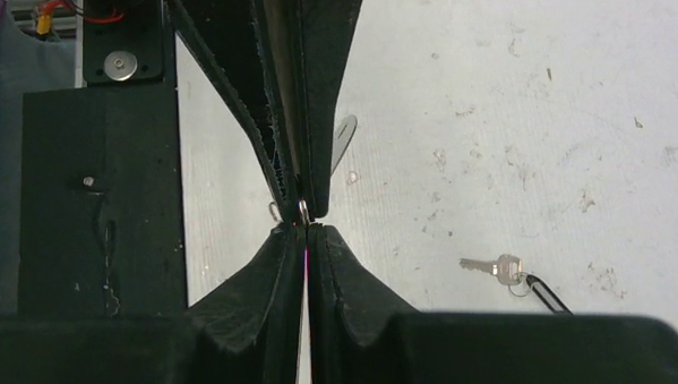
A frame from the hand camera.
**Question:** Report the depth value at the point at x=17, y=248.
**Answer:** Roughly 38.9 cm from the viewpoint.

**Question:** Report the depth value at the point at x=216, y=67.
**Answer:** Roughly 11.0 cm from the viewpoint.

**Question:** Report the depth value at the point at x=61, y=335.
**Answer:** Roughly 3.2 cm from the viewpoint.

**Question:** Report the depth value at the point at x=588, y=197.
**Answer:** Roughly 44.5 cm from the viewpoint.

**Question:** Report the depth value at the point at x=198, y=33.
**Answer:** Roughly 10.1 cm from the viewpoint.

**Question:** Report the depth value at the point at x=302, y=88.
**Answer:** Roughly 12.0 cm from the viewpoint.

